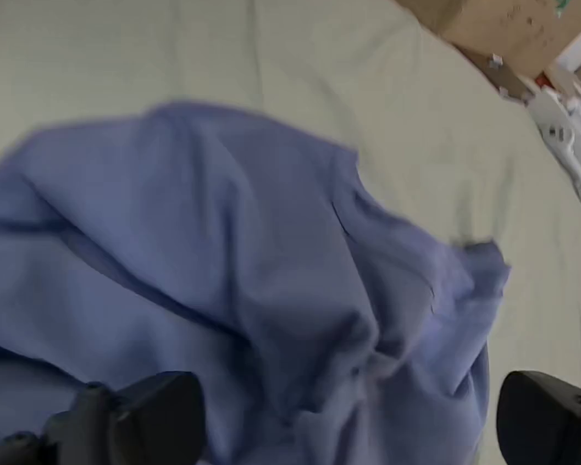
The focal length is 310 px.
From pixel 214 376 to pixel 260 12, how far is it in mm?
382

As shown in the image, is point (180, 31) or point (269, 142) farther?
point (180, 31)

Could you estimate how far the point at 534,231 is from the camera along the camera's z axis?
285 millimetres

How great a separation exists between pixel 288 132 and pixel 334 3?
1.145 feet

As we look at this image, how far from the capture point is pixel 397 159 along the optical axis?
261 millimetres

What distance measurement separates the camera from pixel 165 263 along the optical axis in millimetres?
141

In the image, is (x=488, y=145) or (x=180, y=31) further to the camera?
(x=488, y=145)

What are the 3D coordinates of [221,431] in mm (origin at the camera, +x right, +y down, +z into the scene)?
(-36, 92, 127)

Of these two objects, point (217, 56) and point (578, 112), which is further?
point (578, 112)

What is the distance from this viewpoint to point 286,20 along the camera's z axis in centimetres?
33.0

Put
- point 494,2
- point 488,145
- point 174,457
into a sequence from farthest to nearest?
point 494,2 → point 488,145 → point 174,457

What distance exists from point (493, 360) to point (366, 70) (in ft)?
1.065

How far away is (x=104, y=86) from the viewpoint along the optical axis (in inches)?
8.35

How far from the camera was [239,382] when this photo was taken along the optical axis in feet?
0.465

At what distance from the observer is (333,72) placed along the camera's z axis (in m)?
0.298

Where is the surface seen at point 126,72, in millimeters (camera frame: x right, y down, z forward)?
(-145, -133, 224)

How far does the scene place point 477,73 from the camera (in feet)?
1.549

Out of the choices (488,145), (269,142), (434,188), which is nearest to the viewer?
(269,142)

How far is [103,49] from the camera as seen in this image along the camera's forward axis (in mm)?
231

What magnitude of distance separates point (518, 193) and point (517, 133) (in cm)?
17.0

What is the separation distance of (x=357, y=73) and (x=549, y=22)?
670mm

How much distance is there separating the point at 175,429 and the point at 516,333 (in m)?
0.263

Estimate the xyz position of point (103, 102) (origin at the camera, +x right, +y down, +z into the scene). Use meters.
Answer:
(-0.149, -0.098, 0.205)
